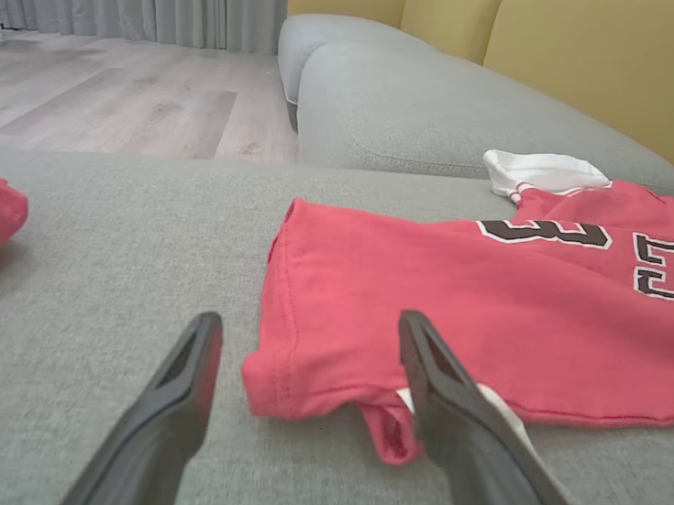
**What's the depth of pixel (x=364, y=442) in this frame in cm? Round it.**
16 centimetres

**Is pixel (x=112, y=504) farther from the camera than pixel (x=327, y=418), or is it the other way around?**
Pixel (x=327, y=418)

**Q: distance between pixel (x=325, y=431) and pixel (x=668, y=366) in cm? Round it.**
16 centimetres

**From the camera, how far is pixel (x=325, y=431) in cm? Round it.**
16 centimetres

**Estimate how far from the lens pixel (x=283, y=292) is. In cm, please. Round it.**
20 centimetres

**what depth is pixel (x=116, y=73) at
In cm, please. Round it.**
228 centimetres

